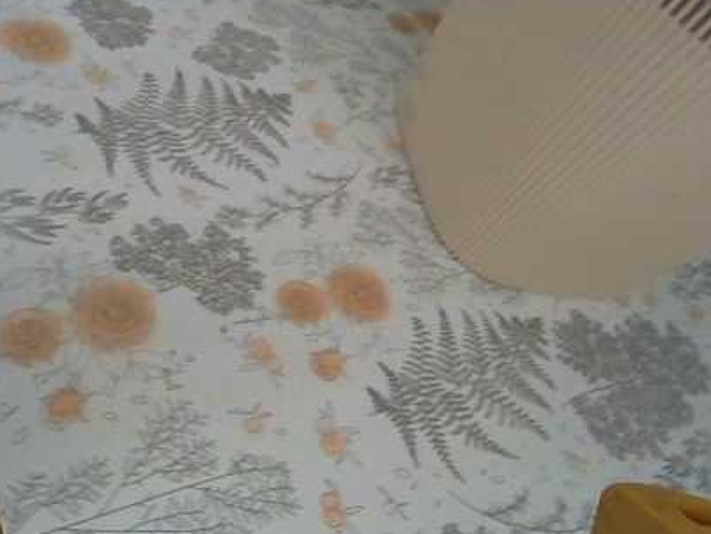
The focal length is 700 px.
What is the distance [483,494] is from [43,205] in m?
0.281

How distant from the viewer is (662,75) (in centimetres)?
34.1

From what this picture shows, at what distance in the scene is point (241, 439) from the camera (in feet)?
1.096

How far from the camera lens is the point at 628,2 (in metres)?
0.337

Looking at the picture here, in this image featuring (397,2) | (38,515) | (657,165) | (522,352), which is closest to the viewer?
(38,515)

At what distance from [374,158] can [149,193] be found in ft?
0.565

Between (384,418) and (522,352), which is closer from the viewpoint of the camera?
(384,418)

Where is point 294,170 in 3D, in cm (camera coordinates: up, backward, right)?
(6.3, -45.1, -4.0)

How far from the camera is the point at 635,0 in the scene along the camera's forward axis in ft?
1.096

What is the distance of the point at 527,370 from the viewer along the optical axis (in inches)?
17.72

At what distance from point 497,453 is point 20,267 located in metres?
0.276

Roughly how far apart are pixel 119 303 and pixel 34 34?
195 mm

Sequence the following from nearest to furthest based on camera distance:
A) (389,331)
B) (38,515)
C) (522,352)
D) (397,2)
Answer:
1. (38,515)
2. (389,331)
3. (522,352)
4. (397,2)

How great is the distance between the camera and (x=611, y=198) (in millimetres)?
404

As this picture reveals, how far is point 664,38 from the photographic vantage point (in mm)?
331

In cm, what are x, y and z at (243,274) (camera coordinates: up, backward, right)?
(-0.4, -38.8, -6.3)

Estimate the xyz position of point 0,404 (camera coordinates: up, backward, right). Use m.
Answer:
(-0.060, -0.289, -0.154)

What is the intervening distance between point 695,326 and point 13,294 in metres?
0.490

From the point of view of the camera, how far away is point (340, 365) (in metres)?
0.385

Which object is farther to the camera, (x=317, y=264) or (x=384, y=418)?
(x=317, y=264)

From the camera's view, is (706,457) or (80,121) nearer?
(80,121)

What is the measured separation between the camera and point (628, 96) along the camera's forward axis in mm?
354

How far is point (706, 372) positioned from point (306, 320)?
32.1 cm
